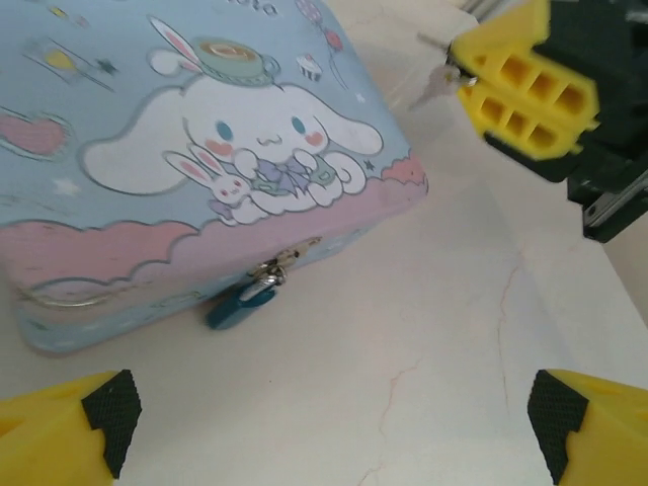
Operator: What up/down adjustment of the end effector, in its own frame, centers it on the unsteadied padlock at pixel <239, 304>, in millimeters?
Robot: Down by 29 millimeters.
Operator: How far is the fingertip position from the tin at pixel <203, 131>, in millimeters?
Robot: 95 millimeters.
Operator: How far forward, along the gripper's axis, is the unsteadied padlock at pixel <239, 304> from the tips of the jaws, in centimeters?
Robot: 7.4 centimeters.
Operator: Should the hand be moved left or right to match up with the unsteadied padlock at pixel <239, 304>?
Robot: Left.
